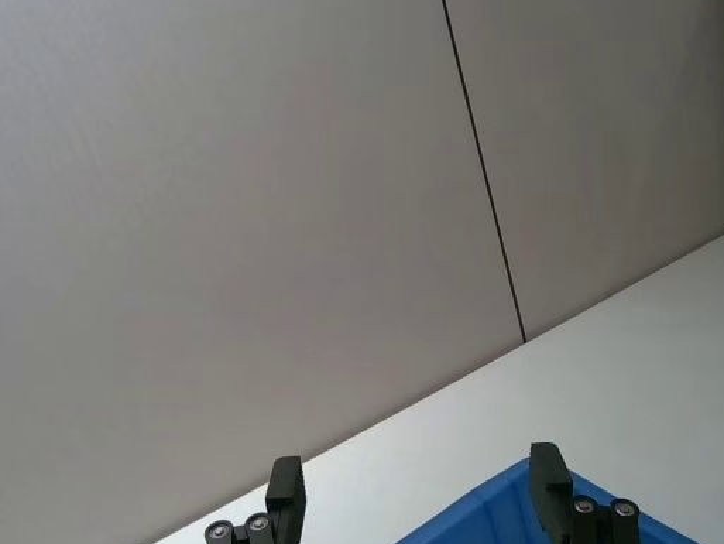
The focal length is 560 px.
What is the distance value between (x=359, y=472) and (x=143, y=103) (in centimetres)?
36.4

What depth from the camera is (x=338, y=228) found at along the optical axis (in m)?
0.53

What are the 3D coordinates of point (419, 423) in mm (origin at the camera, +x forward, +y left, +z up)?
(560, -59, -153)

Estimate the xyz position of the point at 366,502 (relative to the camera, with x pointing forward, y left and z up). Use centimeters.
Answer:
(46.1, -0.4, -19.3)

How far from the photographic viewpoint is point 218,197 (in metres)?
0.48

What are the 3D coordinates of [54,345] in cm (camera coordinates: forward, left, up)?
(43.9, 23.9, -5.7)

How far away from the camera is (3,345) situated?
42.4cm

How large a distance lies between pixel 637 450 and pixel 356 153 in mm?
354

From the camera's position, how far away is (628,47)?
0.66m

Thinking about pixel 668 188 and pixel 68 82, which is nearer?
pixel 68 82

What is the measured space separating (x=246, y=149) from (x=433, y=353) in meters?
0.28

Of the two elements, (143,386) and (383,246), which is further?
(383,246)

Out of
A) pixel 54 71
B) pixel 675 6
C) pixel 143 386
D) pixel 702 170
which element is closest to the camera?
pixel 54 71

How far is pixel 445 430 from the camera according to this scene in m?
0.53

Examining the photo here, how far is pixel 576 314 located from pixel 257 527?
60.7 centimetres

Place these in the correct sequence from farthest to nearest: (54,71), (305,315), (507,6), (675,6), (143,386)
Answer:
1. (675,6)
2. (507,6)
3. (305,315)
4. (143,386)
5. (54,71)

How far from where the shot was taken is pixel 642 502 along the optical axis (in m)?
0.38

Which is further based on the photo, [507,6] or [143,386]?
[507,6]

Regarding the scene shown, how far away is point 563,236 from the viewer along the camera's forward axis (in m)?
0.66

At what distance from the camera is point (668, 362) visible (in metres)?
0.54

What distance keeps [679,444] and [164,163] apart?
470 mm

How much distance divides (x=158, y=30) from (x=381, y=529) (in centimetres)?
43.1

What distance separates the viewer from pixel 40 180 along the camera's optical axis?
42.7 centimetres
